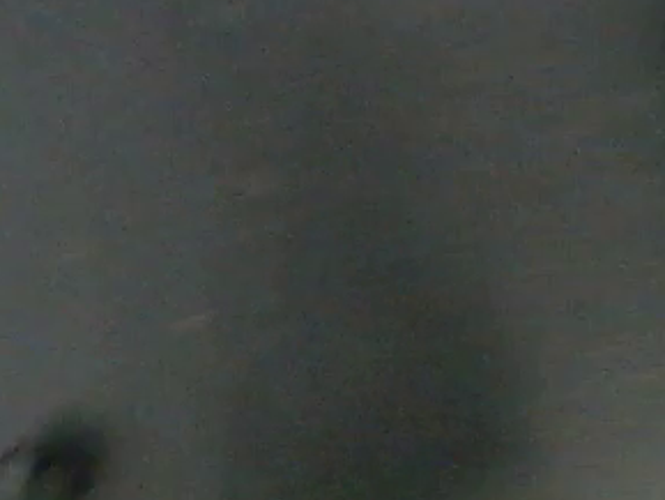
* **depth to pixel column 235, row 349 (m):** 0.128
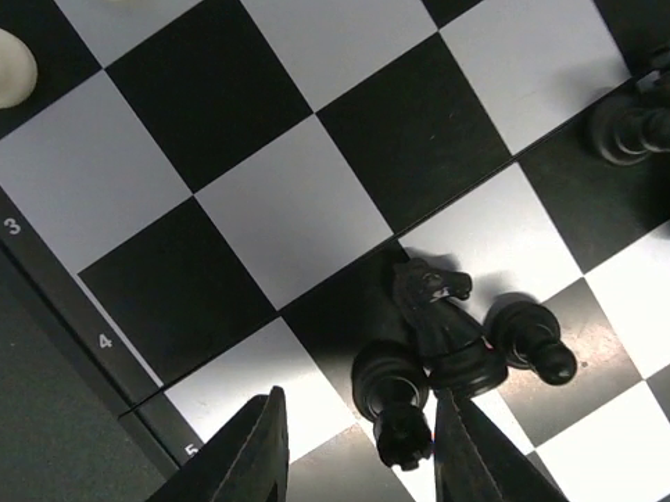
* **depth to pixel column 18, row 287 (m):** 0.124
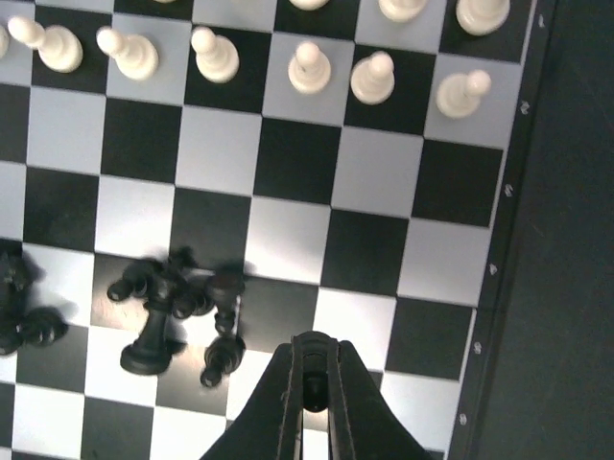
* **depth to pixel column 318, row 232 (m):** 0.150
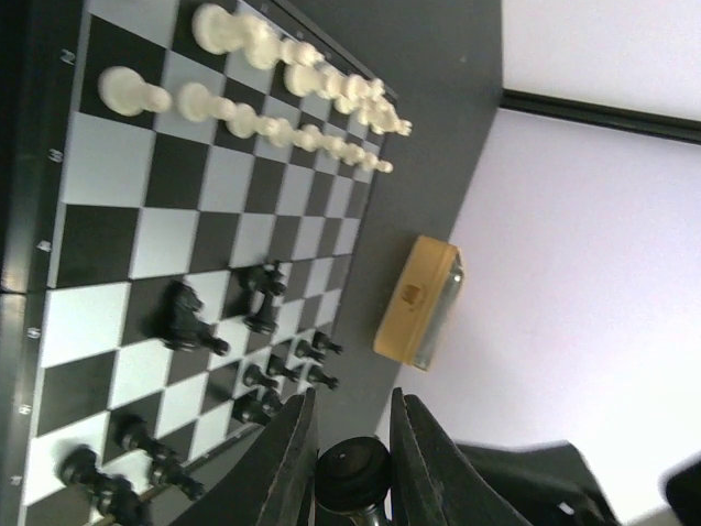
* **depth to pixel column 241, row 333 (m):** 0.272
